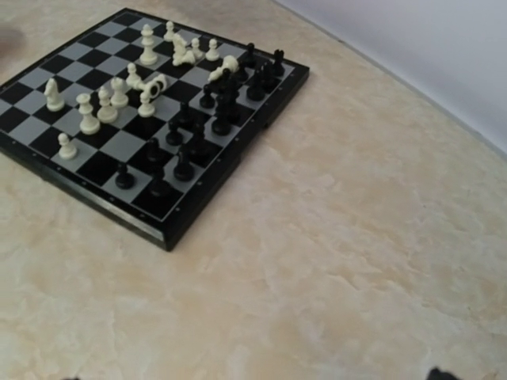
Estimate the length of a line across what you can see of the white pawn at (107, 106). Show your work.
Physical size: about 3.0 cm
Edge pixels: (107, 92), (107, 123)
Apparent size = 123 - 92 = 31 px
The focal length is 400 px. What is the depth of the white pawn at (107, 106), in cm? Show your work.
Depth = focal length * physical size / apparent size = 400 * 3.0 / 31 = 38.7 cm
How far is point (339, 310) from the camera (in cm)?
29.1
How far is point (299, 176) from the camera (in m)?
0.373
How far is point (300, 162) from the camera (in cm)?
38.4
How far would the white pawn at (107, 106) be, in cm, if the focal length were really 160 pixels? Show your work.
Depth = focal length * physical size / apparent size = 160 * 3.0 / 31 = 15.5 cm
